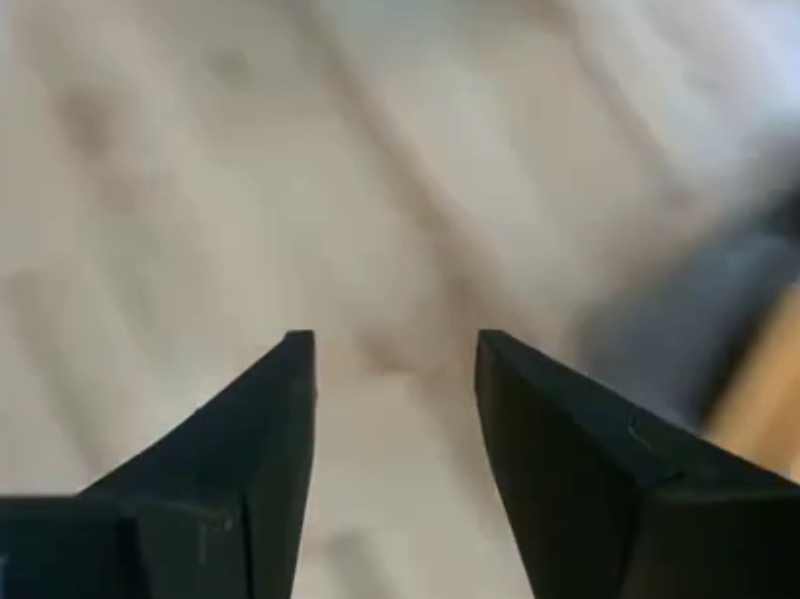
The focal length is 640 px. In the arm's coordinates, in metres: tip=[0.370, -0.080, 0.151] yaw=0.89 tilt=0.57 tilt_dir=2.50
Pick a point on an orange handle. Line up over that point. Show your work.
Orange handle: pixel (793, 377)
Where the gripper would land: (386, 378)
Offset right in the image ≈ 0.153 m
Offset up in the image ≈ -0.001 m
Image right, in the arm's axes = (cos(yaw), sin(yaw)) = (cos(0.89), sin(0.89)) = (0.629, 0.777)
Image up, in the arm's axes = (-sin(yaw), cos(yaw)) = (-0.777, 0.629)
Move = offset right * image right + offset up * image up = 0.153 * (0.629, 0.777) + (-0.001) * (-0.777, 0.629) = (0.097, 0.118) m
Goal = tip + move = (0.370, -0.080) + (0.097, 0.118) = (0.467, 0.038) m
Length of the move = sqrt(0.097^2 + 0.118^2) = 0.153 m
Lined up already (within 0.02 m)? 0.153 >= 0.02, so no
